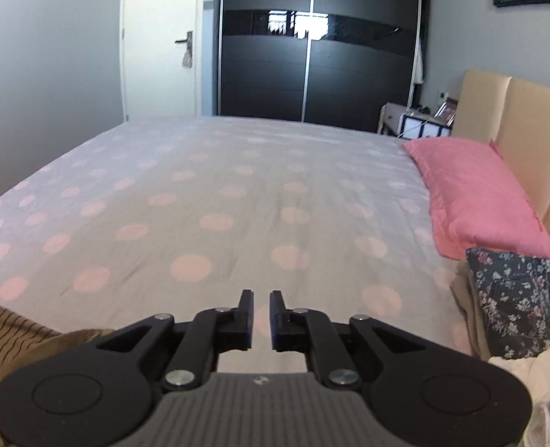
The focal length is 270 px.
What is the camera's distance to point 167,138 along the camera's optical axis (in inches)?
42.36

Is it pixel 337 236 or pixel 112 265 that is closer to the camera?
pixel 112 265

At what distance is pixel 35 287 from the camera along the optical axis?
0.343 metres

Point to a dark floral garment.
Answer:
(516, 300)

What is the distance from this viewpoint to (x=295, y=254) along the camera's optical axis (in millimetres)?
517

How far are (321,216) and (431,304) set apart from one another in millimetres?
323

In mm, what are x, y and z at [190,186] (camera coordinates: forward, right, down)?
(710, -226, -100)

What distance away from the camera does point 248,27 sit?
1948 mm

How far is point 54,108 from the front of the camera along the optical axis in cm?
138.4

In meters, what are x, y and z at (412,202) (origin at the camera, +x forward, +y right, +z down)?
(0.749, 0.414, -0.062)

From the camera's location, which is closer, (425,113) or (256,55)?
(425,113)

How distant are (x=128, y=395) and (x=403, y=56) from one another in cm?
265.9

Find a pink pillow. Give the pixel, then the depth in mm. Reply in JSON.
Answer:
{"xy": [479, 196], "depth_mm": 616}

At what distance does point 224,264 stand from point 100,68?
2.422 meters

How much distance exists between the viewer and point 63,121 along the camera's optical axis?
1.509 m

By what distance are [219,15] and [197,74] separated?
1.995 ft

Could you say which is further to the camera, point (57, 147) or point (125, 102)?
point (125, 102)

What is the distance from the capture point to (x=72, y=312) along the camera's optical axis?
12.85 inches

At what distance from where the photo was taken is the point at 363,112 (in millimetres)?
2243
